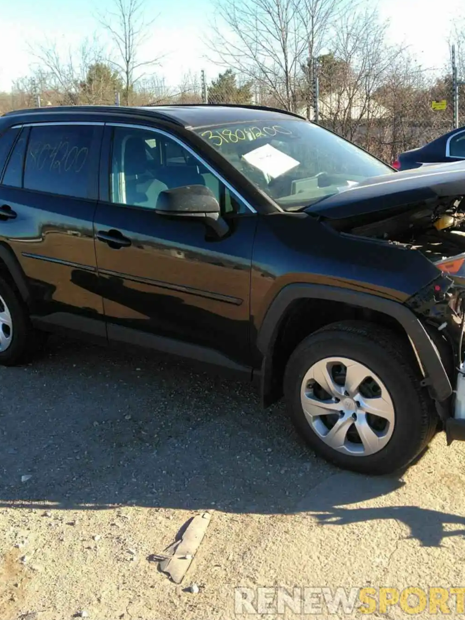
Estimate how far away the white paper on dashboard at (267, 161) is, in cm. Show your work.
Opposite edges: (242, 156), (299, 164)
Actual size ≈ 34.8 cm
Apparent size = √((299 − 242)² + (164 − 156)²) = 58 px
Focal length ≈ 650 px
Depth = focal length × actual size ÷ apparent size = 650 × 34.8 ÷ 58 = 390.0 cm
